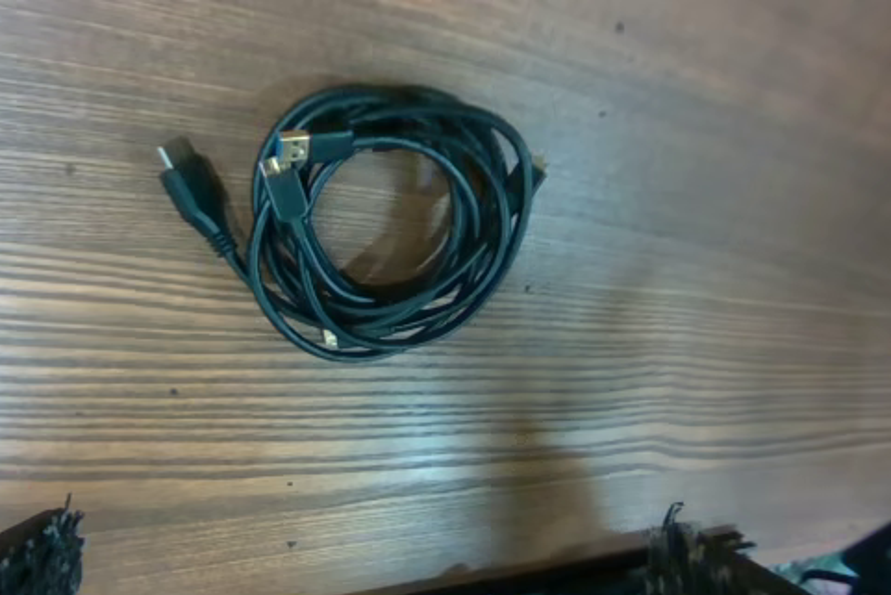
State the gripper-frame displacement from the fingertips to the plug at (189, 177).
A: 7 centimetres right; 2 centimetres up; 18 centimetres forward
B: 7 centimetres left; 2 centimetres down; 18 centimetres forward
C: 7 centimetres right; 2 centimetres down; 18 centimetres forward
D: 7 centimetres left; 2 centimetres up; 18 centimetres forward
D

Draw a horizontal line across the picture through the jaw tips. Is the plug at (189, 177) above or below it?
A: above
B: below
A

